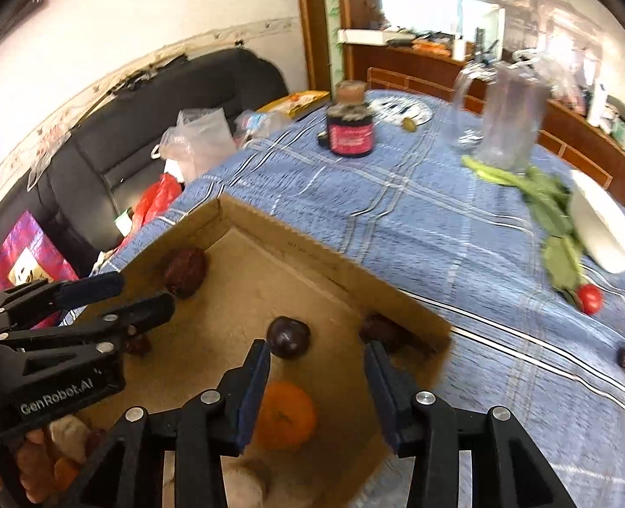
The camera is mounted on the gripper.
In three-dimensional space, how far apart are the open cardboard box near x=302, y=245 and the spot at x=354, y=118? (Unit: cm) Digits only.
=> 18.0
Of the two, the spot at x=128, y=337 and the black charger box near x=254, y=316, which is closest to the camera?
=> Black charger box not found
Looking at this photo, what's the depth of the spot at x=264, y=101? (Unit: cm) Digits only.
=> 100.9
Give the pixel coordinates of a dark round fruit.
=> x=288, y=336
